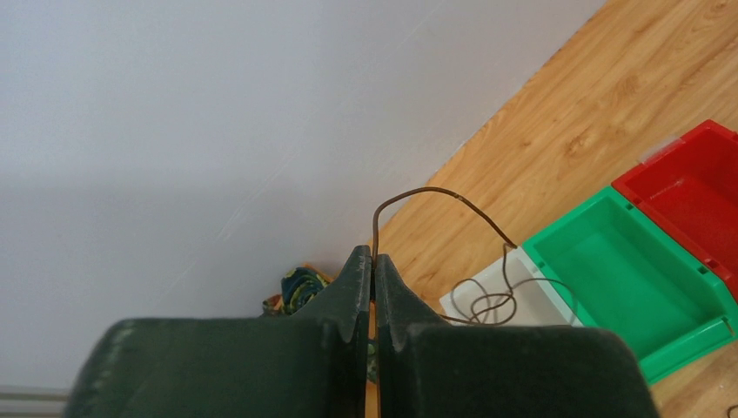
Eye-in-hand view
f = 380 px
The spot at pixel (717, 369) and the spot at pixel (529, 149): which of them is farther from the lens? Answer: The spot at pixel (529, 149).
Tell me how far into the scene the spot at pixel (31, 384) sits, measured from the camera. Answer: 49.2 centimeters.
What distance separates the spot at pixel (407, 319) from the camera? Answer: 8.2 centimeters.
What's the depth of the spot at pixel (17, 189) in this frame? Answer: 36.4 centimeters.
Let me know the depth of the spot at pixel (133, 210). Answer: 43.1 centimeters.
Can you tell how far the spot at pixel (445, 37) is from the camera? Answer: 51.1 centimeters.
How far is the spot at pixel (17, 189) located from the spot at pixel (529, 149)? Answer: 63.7 centimeters.
